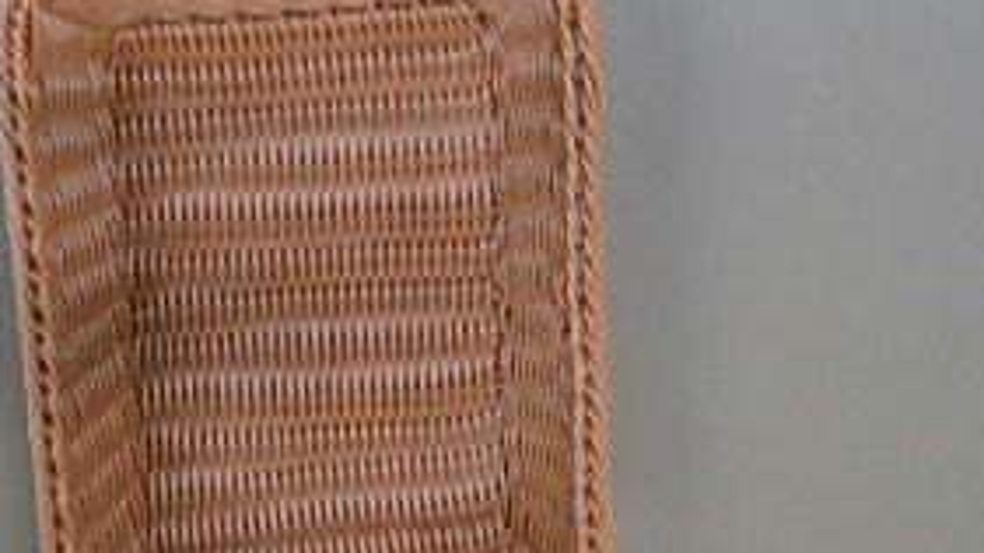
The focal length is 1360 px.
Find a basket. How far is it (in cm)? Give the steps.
Location: (302, 155)
Opposite edges: (25, 341), (598, 312)
Size in pixels = √((598 - 25)² + (341 - 312)²) = 574 px
True size ≈ 24.2 cm
Distance = focal length × true size / size in pixels = 1360 × 24.2 / 574 = 57.3 cm
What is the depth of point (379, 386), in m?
0.63
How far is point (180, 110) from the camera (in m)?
0.61
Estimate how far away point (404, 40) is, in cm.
60.4
